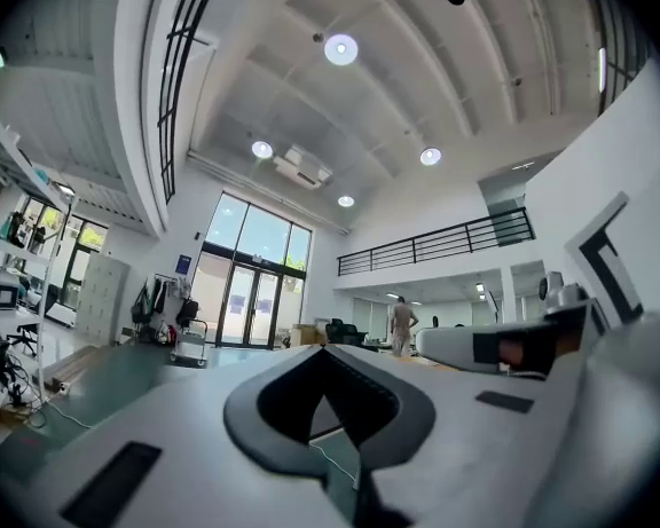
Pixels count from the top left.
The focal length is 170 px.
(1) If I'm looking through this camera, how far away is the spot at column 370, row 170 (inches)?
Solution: ~220.4 in
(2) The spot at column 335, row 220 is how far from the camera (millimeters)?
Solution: ~7357 mm
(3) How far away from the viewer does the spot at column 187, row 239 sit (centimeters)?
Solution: ~367.7 cm
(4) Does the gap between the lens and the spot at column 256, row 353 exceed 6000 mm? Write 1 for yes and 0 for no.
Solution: 0
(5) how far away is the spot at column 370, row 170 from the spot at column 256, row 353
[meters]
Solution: ~6.905 m
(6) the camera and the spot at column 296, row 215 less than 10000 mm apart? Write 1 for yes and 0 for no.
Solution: 1
